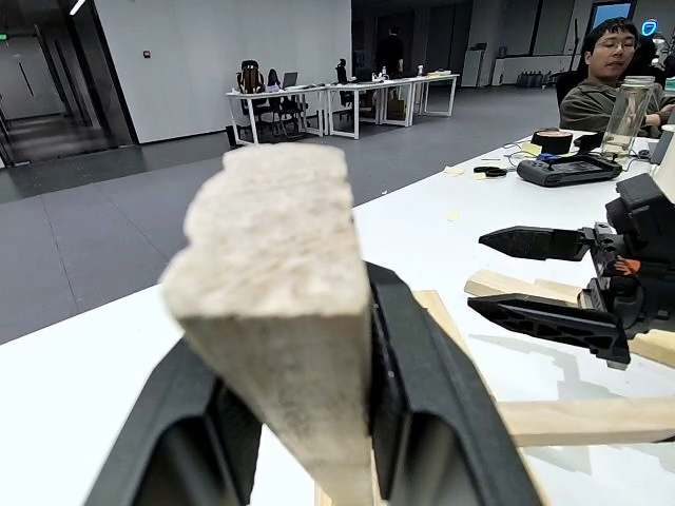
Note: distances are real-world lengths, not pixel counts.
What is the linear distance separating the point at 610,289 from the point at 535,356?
10.9cm

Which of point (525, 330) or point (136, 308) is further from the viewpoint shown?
point (136, 308)

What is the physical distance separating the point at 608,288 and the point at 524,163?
2.162ft

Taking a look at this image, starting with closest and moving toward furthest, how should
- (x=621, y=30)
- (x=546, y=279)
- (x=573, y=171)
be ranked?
(x=546, y=279)
(x=573, y=171)
(x=621, y=30)

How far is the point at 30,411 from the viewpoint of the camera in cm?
27.7

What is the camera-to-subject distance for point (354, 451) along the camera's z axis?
0.263 ft

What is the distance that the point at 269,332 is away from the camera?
5.1 cm

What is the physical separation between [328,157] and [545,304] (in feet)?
0.76

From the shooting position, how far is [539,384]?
0.28 m

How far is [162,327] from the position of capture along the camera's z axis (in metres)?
0.37

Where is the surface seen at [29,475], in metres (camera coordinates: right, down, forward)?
(-0.227, 0.160, 0.231)

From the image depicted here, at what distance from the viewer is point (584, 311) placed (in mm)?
225

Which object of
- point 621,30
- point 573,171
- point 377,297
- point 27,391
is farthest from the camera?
point 621,30

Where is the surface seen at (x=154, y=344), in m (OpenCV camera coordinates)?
(-0.191, 0.087, 0.343)

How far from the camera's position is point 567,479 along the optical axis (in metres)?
0.22

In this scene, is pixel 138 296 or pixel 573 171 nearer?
pixel 138 296

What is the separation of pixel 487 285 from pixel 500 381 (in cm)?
14.0

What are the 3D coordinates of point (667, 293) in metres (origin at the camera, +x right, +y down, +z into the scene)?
(0.222, 0.020, 0.209)

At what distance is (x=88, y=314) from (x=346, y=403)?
1.457ft

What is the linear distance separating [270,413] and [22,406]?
355 mm

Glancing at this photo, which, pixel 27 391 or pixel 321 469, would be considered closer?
pixel 321 469

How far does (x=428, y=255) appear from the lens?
487 mm

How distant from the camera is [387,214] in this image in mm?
628
